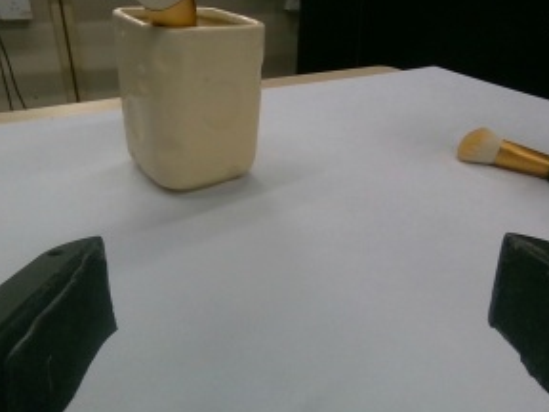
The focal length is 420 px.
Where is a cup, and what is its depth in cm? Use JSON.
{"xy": [189, 67], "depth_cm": 24.4}
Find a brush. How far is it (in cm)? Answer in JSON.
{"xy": [485, 149], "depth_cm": 36.3}
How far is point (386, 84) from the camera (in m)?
0.58
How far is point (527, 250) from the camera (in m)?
0.08
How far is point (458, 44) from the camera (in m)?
1.17
